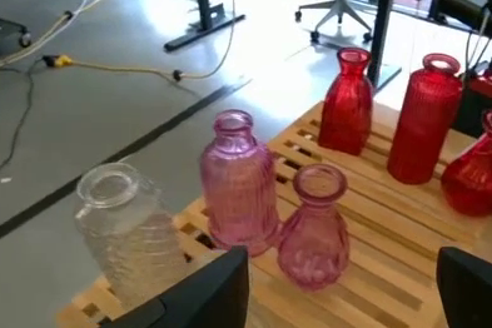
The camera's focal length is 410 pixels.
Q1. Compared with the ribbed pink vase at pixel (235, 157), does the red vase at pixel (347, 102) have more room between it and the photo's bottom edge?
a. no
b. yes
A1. b. yes

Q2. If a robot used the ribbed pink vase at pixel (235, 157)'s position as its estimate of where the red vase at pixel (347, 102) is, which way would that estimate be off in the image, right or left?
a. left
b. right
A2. a. left

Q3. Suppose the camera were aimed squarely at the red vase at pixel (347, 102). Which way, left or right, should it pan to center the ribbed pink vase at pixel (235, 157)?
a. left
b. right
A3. a. left

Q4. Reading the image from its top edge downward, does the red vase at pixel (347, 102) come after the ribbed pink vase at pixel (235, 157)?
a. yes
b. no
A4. b. no

